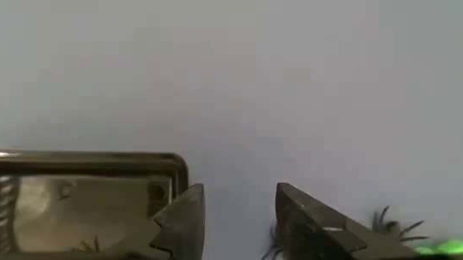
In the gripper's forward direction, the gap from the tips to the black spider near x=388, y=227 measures 1.3in.
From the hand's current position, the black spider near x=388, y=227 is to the right.
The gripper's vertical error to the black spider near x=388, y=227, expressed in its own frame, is 1.4in down.
